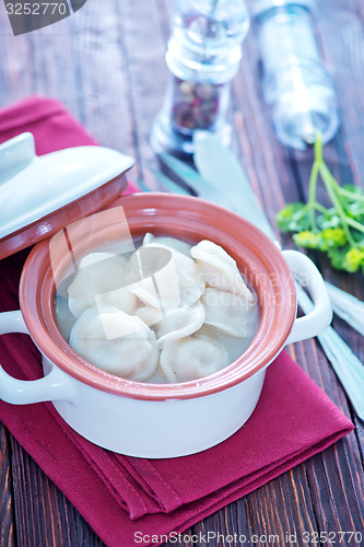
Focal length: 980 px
Operator: Is the pot handle located at (x=315, y=293) at less than 24 inches from the camera?
Robot: Yes.
Operator: Camera distance of the white pot body located at (x=154, y=416), in inches? A rough figure will do.
Robot: 17 inches.
Operator: depth of the red pot rim located at (x=184, y=228)
Use inches. A rough figure will do.
Robot: 19 inches.
Operator: is the boiled dumpling located at (x=116, y=342) closer than 9 inches to the camera
Robot: No.
Operator: Depth estimate for the surface at (x=61, y=380), please. Use inches. A rough figure will do.
Robot: 17 inches.
Operator: how far away is the surface at (x=221, y=312) from the camera in this shot
Use inches. A rough figure will do.
Robot: 18 inches.
